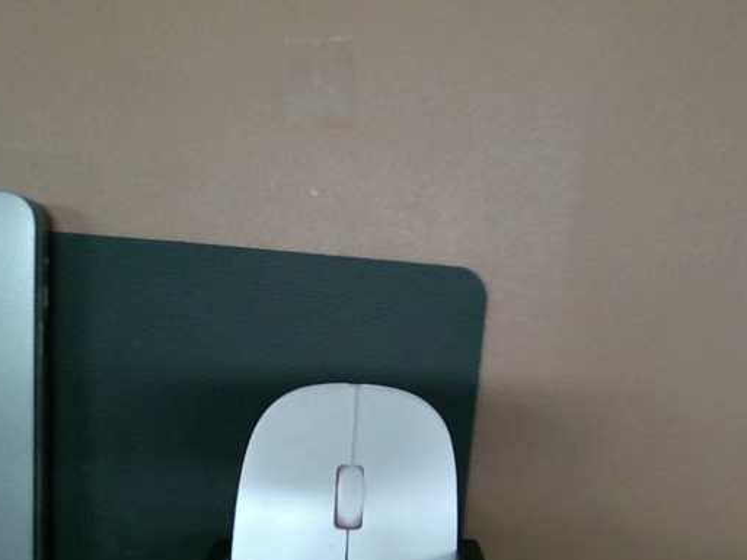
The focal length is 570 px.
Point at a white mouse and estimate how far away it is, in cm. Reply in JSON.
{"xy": [344, 553], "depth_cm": 14.5}
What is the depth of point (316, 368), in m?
0.198
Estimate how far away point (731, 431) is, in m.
0.205
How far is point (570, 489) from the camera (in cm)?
20.5
